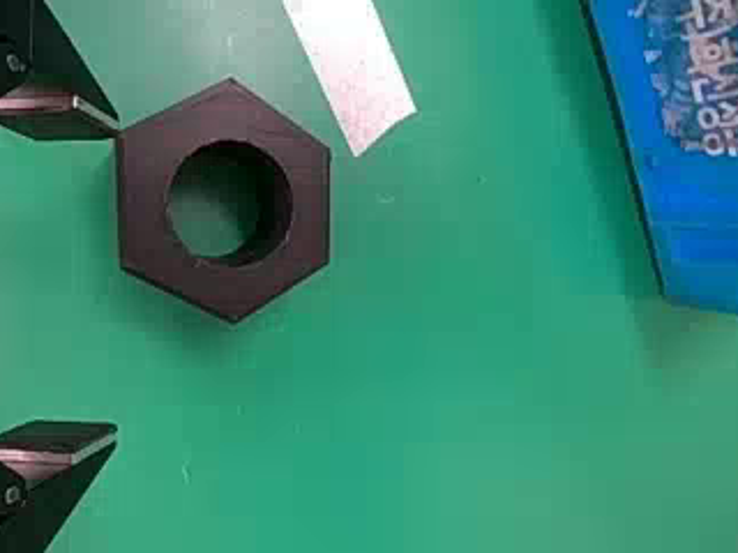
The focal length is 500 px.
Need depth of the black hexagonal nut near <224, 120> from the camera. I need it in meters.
~0.194m.
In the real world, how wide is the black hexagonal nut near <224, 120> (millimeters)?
~83mm.
